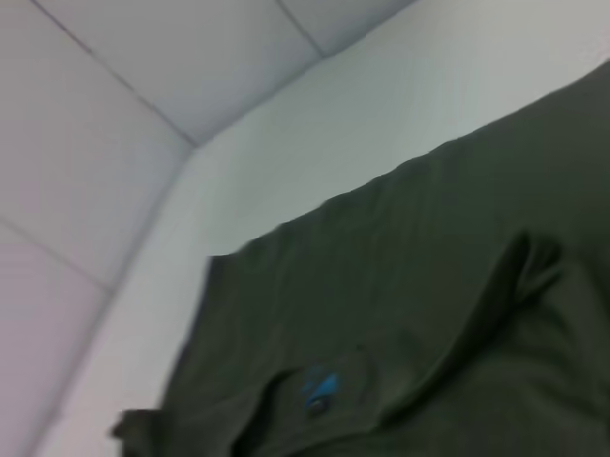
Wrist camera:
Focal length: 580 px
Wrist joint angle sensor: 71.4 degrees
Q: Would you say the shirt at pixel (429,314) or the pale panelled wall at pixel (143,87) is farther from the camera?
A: the pale panelled wall
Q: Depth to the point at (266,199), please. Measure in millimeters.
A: 757 millimetres
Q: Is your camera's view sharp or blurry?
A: Blurry
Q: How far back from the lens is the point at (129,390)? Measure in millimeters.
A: 694 millimetres
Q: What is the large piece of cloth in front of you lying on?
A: The cloth is lying on a pale, flat surface.
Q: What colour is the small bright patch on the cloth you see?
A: Blue
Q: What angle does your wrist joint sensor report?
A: 71.4 degrees
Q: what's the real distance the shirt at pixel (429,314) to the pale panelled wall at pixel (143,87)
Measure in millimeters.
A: 845 millimetres
